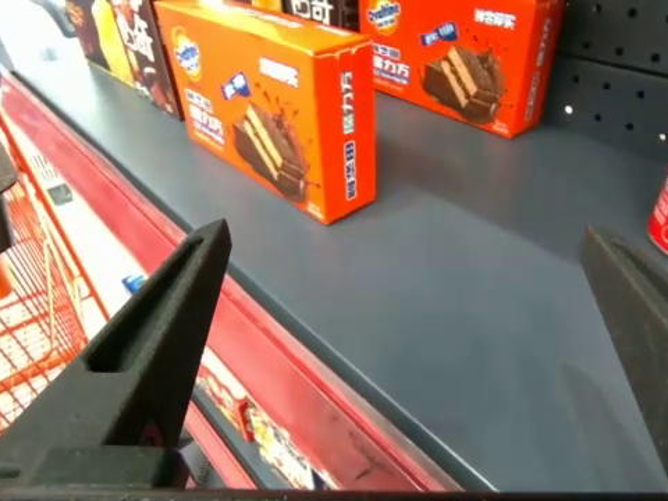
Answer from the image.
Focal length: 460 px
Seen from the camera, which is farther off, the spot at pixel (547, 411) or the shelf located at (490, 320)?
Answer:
The shelf located at (490, 320).
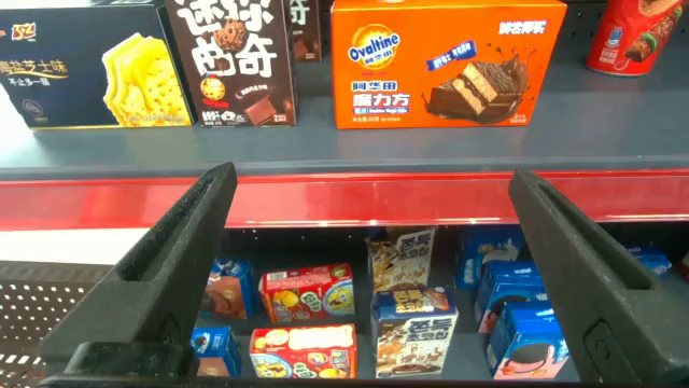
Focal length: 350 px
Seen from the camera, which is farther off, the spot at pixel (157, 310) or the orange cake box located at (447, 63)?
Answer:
The orange cake box located at (447, 63).
